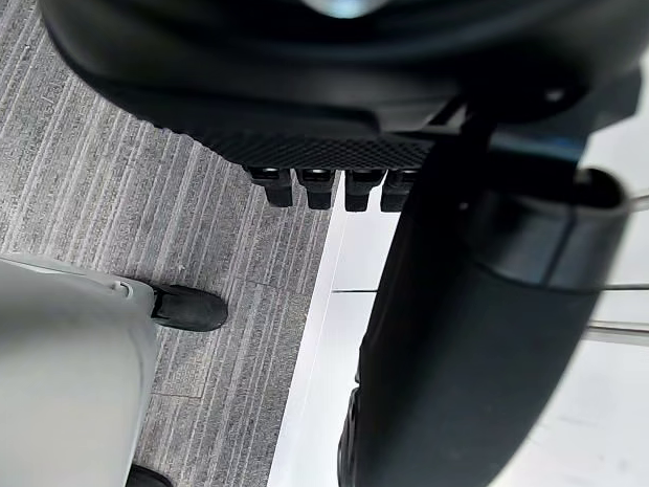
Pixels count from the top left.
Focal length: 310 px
Operator: i need the depth for the grey floor at (111,203)
Answer in centimeters. Digits only.
Robot: 53.4
Operator: How far is pixel (551,19) from where the picture was taken (centimeters)? Digits only.
Robot: 4.0
Operator: What's the depth to pixel (27,337) (centimeters)? Digits only.
Robot: 18.1
Operator: How far from the camera would you say pixel (128,81) is (centimeters)? Digits only.
Robot: 4.8
Operator: In this picture, how far from the camera is pixel (203,263) (centimeters)? Digits only.
Robot: 56.6
Operator: If you stretched a string from the grey floor at (111,203) straight to pixel (203,263), how long would it be (centimeters)? Digits only.
Robot: 17.0
Operator: checking depth order, pixel (627,385) or pixel (176,372) nearer the camera?
Robot: pixel (627,385)
Operator: Is the gap between the camera and pixel (290,354) smaller than 84 cm? Reply YES or NO.
Robot: YES.
